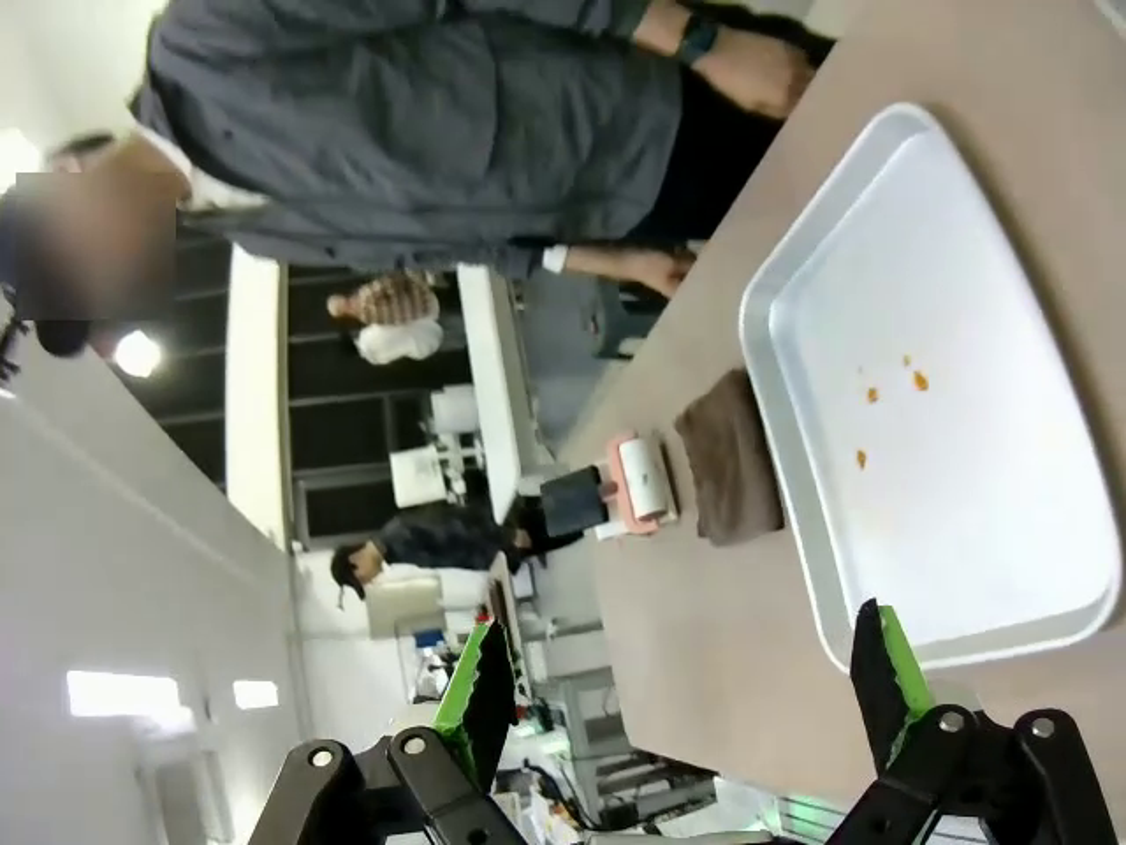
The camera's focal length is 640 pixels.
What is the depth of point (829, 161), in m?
0.449
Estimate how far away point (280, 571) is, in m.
5.837
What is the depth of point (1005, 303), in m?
0.311
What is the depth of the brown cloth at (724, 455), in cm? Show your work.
Real size: about 16.4 cm
Edge pixels: (710, 391), (745, 541)
Size in pixels = sqrt((745 - 710)^2 + (541 - 391)^2) = 154 px
Distance = focal length * real size / size in pixels = 640 * 16.4 / 154 = 68.2 cm
